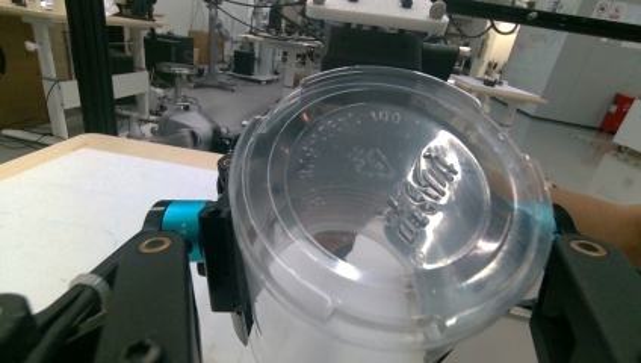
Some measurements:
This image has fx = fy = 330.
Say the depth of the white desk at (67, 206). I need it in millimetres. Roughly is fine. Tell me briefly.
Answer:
384 millimetres from the camera.
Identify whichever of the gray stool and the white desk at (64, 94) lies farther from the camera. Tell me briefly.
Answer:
I'd go with the gray stool.
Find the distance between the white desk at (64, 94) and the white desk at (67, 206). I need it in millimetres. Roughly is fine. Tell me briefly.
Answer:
Best guess: 1887 millimetres.
